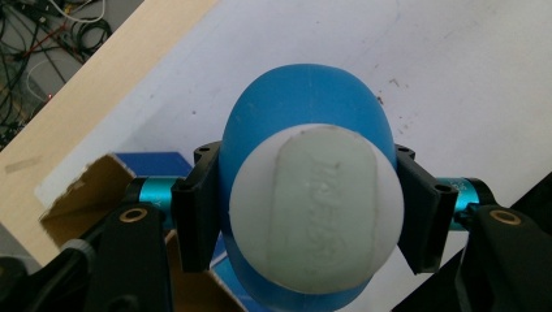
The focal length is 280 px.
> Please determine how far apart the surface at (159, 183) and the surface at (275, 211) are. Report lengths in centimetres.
Best guess: 4 cm.
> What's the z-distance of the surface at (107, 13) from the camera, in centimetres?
That's 111 cm.
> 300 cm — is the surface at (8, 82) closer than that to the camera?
Yes.
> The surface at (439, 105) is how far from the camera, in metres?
0.39 m or so.
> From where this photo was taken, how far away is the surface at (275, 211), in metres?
0.06 m from the camera.
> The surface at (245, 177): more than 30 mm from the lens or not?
Yes.
